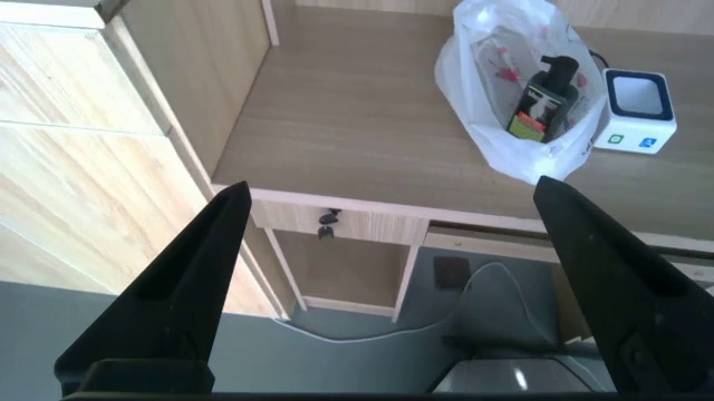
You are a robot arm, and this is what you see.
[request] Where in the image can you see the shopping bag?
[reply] column 490, row 123
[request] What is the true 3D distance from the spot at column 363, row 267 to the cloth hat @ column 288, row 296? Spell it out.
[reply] Not in view.
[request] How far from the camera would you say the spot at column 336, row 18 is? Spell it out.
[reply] Seventy-two centimetres.
